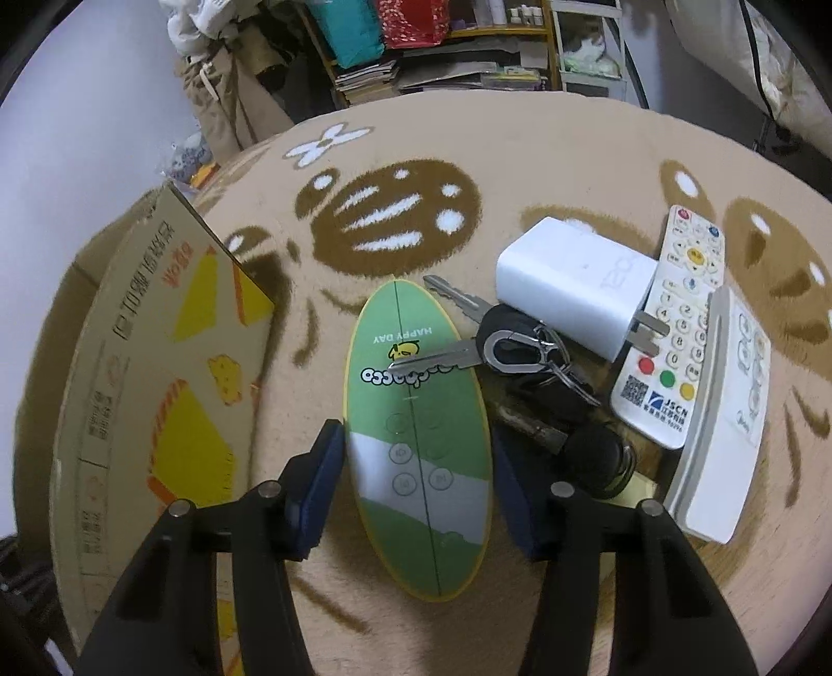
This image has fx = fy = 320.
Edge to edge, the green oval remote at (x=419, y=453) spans 0.05 meters.
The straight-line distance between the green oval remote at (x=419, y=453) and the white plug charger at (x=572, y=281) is 0.09 meters.
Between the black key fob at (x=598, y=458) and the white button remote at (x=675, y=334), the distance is 0.07 meters.
